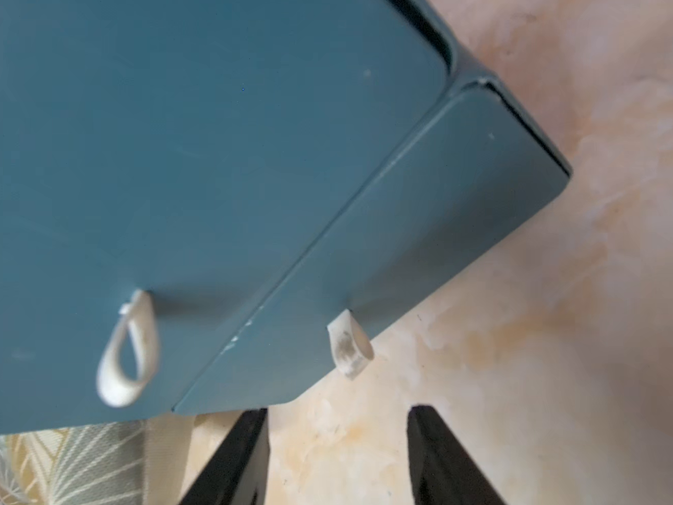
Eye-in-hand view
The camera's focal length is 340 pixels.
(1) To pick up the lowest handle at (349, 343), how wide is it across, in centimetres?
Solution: I'd estimate 1.5cm.
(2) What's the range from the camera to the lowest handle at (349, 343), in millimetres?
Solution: It's about 126mm away.
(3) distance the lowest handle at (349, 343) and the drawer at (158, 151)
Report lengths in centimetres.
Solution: Looks like 8.9cm.
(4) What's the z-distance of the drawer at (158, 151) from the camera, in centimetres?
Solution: The depth is 6.5cm.
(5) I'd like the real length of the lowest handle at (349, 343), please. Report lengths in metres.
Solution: It comes to about 0.022m.
